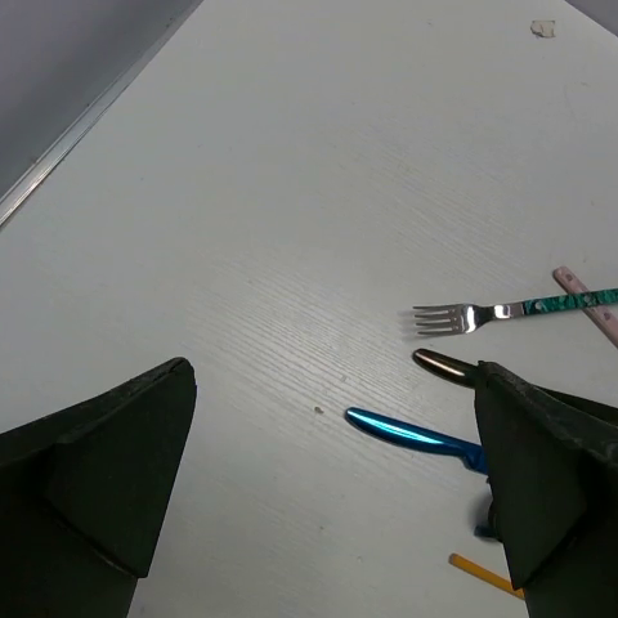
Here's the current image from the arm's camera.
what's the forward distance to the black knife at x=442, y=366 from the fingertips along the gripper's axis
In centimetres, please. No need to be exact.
It's 13 cm.

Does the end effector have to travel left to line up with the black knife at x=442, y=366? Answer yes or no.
no

